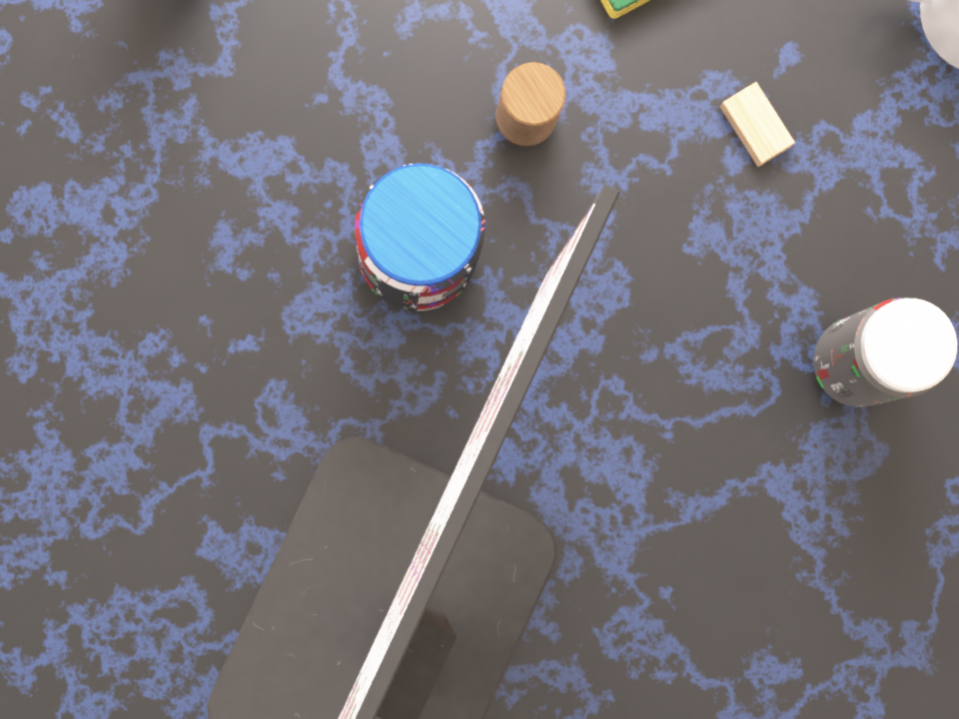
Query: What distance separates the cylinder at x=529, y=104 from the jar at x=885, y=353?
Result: 0.28 metres
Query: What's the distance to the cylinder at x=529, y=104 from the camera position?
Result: 1.28 metres
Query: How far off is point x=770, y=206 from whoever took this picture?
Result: 1.36 metres
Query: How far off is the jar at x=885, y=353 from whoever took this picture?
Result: 1.21 metres
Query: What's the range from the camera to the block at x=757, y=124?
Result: 1.35 metres
